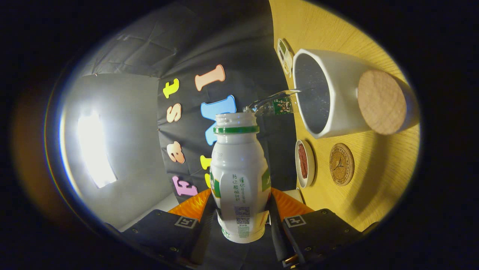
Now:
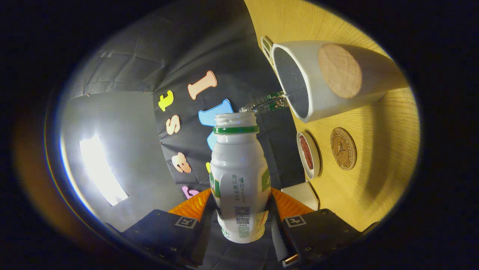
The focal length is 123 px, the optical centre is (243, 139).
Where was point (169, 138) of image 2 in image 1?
[168, 126]
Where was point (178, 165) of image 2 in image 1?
[172, 153]
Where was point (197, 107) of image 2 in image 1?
[201, 98]
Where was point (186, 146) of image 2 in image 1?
[184, 135]
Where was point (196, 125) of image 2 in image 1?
[196, 117]
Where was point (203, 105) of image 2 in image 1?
[206, 98]
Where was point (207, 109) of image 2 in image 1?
[211, 102]
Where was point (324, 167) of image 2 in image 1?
[318, 179]
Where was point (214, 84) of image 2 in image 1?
[221, 78]
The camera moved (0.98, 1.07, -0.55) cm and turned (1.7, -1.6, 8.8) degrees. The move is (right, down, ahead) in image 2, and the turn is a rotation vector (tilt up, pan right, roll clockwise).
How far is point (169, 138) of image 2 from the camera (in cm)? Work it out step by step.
Same point in image 1: (168, 126)
Lens distortion: too large to triangulate
Estimated depth ≈ 88.4 cm
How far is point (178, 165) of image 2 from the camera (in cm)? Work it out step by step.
Same point in image 1: (172, 153)
Lens distortion: too large to triangulate
Estimated depth ≈ 91.0 cm
